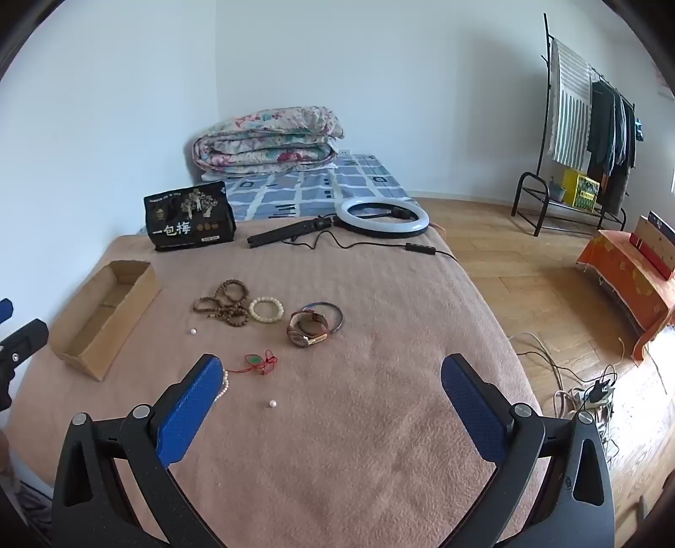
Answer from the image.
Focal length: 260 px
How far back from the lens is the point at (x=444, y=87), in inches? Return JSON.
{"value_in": 48.8}
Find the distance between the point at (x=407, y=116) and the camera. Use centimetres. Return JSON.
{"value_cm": 139.0}
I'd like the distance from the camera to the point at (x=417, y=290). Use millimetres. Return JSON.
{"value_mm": 439}
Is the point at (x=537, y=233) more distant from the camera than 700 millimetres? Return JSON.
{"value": true}
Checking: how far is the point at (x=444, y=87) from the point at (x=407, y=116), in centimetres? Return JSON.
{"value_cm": 36.3}
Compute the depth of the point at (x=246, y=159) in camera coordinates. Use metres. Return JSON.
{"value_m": 1.098}
